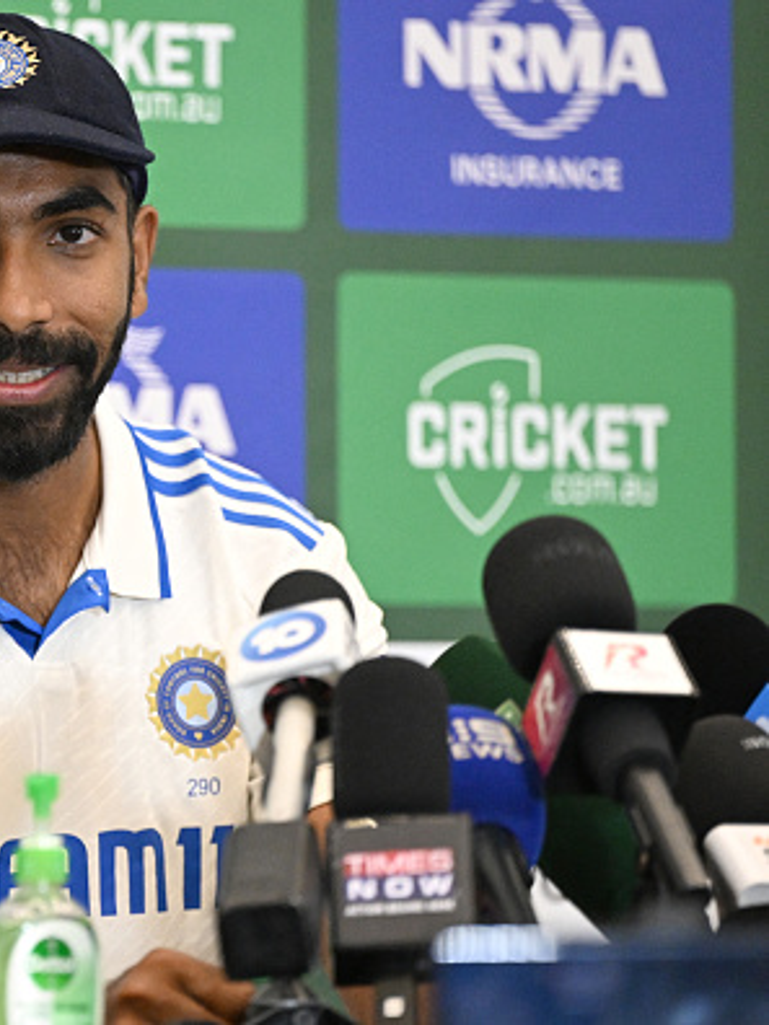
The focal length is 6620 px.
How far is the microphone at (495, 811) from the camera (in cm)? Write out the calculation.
Edges: (495, 712), (503, 923)
True size across the view ≈ 10.7 cm
Apparent size = √((503 - 495)² + (923 - 712)²) = 211 px
Distance = focal length · true size / apparent size = 6620 · 10.7 / 211 = 335.7 cm
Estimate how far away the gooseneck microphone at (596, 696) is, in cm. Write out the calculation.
Edges: (535, 517), (701, 928)
True size across the view ≈ 22.2 cm
Apparent size = √((701 - 535)² + (928 - 517)²) = 443 px
Distance = focal length · true size / apparent size = 6620 · 22.2 / 443 = 331.7 cm
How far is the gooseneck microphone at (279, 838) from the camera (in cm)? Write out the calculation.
Edges: (305, 571), (251, 980)
True size across the view ≈ 20.4 cm
Apparent size = √((305 - 251)² + (980 - 571)²) = 413 px
Distance = focal length · true size / apparent size = 6620 · 20.4 / 413 = 327.0 cm
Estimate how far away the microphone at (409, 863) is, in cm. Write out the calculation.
Edges: (393, 656), (406, 1024)
True size across the view ≈ 18.2 cm
Apparent size = √((406 - 393)² + (1024 - 656)²) = 368 px
Distance = focal length · true size / apparent size = 6620 · 18.2 / 368 = 327.4 cm
